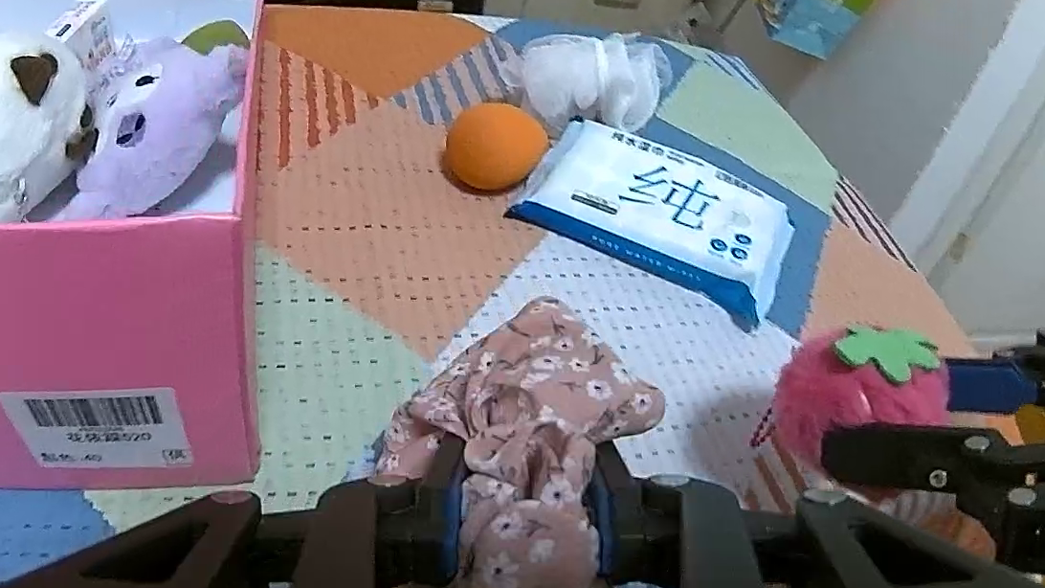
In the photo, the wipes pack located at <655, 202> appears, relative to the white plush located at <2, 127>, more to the right.
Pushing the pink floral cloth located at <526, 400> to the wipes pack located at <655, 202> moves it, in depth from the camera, farther
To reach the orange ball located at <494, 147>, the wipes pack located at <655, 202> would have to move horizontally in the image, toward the left.
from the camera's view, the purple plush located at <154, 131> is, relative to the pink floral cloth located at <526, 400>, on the left.
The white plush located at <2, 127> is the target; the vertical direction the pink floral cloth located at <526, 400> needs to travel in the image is up.
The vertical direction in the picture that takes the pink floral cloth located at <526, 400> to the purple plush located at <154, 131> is up.
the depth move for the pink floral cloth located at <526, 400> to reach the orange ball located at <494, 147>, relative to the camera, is farther
